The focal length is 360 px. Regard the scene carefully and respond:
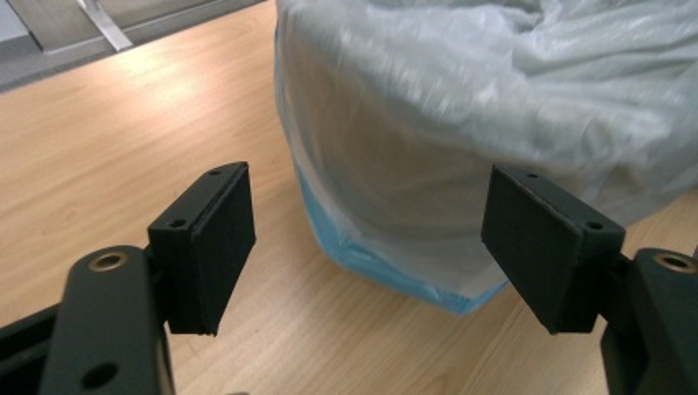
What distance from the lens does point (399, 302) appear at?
27.8 cm

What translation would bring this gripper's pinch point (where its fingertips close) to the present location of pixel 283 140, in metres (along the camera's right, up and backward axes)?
(-0.072, 0.054, -0.263)

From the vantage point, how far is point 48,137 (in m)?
0.35

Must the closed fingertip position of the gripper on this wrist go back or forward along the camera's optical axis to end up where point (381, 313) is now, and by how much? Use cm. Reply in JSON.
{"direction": "forward", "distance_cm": 16.4}

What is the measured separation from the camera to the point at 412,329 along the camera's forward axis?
10.48 inches

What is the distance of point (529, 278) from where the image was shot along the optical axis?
9.0cm

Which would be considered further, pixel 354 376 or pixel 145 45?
pixel 145 45

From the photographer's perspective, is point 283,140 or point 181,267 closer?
point 181,267

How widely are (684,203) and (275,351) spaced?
0.42 meters

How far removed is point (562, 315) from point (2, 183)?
0.43 meters

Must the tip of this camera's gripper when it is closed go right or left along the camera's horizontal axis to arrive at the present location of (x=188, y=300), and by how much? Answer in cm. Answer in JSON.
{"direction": "left", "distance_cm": 3.9}

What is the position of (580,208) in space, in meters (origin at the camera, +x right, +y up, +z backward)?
(0.053, -0.002, -0.081)

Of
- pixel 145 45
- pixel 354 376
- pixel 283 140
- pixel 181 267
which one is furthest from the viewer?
pixel 145 45

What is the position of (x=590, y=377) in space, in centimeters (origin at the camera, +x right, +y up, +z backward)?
(17.4, -13.0, -25.5)

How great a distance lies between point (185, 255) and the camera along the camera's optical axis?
2.86 inches

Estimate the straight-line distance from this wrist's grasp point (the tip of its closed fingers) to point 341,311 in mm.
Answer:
187

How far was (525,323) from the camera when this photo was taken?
276mm

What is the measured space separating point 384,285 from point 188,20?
1.78 m

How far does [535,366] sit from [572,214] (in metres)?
0.23

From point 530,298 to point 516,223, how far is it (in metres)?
0.02

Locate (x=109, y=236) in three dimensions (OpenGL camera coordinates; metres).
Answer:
(-0.198, -0.032, -0.293)

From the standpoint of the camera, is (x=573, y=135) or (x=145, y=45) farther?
(x=145, y=45)

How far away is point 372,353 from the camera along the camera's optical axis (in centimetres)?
25.5

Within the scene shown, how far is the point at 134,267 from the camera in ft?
0.23

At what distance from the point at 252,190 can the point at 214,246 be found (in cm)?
25.7

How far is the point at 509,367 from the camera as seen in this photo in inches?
10.07

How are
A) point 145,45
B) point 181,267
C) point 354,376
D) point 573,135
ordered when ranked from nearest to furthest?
1. point 181,267
2. point 573,135
3. point 354,376
4. point 145,45
